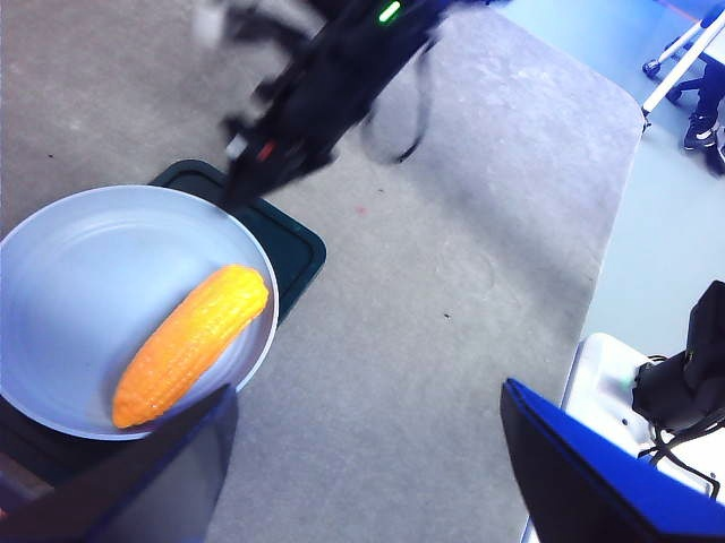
<question>Please give distance of the point at [638, 454] from the corn at [194, 342]. Answer in m.</question>
<answer>0.394 m</answer>
<question>What's the depth of the point at [102, 83] in this frame (m)?</question>
<answer>0.510 m</answer>
<question>am i right that the point at [179, 134] is further from camera than the corn at [194, 342]
Yes or no?</question>
<answer>Yes</answer>
<question>hey which is further back, the point at [638, 454] or the point at [606, 84]</question>
<answer>The point at [606, 84]</answer>
<question>Please tell me the depth of the point at [323, 180] as seen from the camera. Answer in m.</question>
<answer>0.528 m</answer>
